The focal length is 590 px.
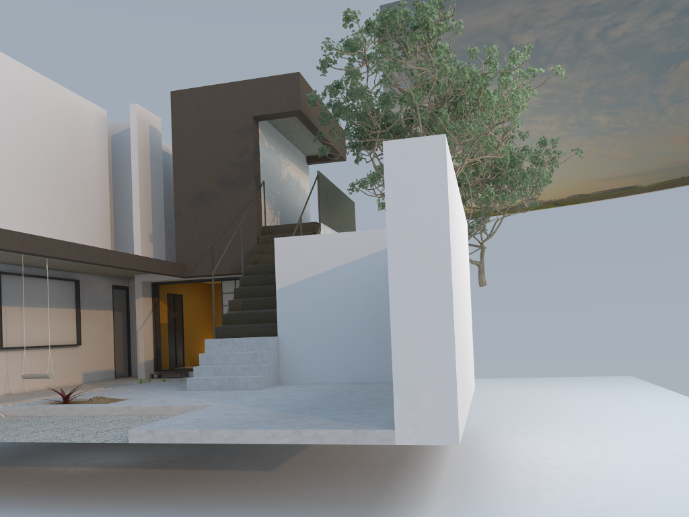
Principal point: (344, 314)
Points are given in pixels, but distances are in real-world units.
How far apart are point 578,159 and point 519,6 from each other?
20.1ft

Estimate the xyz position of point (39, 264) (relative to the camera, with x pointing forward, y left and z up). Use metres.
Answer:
(10.17, 5.23, 0.86)

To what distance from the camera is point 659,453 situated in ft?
22.1

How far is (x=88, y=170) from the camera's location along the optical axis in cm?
1218

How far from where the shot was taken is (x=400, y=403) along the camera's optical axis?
4.57m

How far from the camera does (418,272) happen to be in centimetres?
456

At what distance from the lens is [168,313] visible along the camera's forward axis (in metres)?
13.4

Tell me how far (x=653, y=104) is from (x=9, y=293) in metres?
18.7

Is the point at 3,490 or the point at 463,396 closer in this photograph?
the point at 463,396

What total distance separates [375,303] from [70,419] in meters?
4.31

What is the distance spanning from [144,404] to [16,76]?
706 centimetres

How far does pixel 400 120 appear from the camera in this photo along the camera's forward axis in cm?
1017

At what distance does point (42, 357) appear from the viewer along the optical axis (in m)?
10.7

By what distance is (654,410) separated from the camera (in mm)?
9902

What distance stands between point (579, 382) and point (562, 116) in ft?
33.9

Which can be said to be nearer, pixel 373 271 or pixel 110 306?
pixel 373 271

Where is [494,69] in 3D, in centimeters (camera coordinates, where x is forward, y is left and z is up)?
(910, -230, 375)

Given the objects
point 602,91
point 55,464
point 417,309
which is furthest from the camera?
point 602,91

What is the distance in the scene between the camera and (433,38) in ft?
27.8

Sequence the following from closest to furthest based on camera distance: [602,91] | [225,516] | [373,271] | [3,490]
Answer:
[225,516] < [3,490] < [373,271] < [602,91]

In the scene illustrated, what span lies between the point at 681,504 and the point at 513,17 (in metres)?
20.8

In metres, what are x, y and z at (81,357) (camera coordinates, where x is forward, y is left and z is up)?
(11.70, 5.19, -0.84)

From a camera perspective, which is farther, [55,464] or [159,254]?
[159,254]
